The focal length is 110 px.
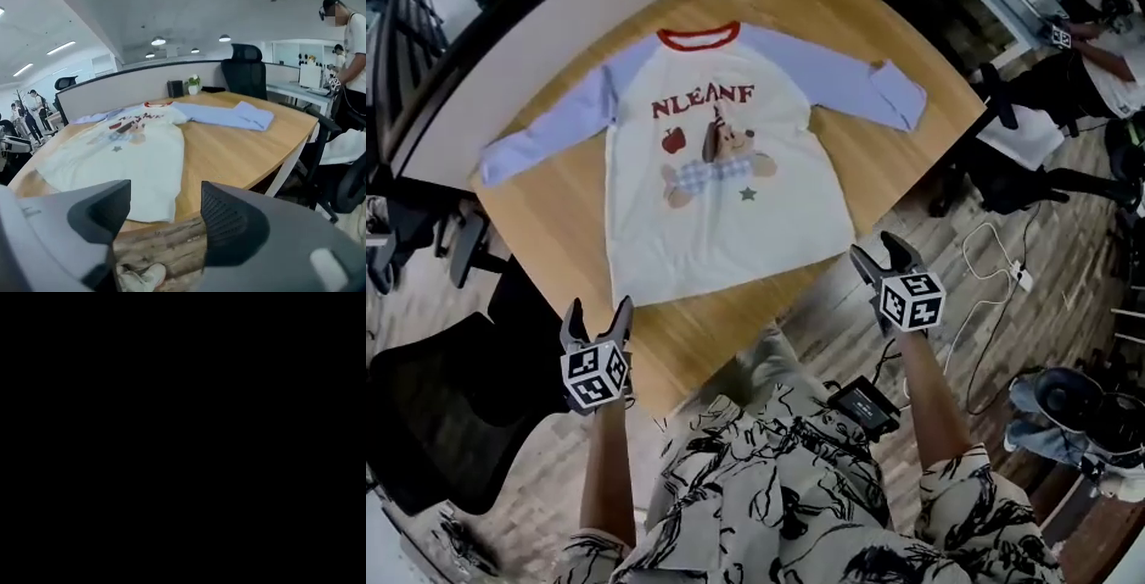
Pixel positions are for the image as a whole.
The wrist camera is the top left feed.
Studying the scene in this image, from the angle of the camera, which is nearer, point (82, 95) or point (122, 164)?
point (122, 164)

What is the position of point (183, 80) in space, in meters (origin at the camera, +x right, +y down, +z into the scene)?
(0.012, -0.522, 0.809)

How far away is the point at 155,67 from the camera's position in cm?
67.9

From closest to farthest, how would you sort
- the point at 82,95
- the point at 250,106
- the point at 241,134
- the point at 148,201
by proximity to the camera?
the point at 148,201 < the point at 241,134 < the point at 250,106 < the point at 82,95

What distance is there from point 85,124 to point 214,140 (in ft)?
2.281

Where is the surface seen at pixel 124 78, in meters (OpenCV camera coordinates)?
(-0.403, -0.468, 0.634)

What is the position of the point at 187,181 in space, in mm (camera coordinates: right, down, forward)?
(8, 61, 192)

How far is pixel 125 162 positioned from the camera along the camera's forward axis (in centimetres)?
23.7

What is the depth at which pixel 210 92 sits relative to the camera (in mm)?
830

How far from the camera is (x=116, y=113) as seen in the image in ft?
1.821

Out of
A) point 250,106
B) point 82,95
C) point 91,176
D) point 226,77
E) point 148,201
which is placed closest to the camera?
point 148,201

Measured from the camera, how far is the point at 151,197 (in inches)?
6.64

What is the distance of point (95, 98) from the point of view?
24.35 inches

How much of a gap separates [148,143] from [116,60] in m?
6.255

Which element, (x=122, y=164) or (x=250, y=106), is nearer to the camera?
(x=122, y=164)

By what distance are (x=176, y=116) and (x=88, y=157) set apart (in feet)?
1.099

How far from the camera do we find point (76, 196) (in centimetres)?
4.3

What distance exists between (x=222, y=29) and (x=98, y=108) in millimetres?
6539

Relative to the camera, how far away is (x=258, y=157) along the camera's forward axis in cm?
22.0

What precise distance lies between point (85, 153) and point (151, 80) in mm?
682

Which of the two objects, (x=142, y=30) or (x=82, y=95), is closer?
(x=82, y=95)

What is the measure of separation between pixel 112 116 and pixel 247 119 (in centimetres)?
63.6

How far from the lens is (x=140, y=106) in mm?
627
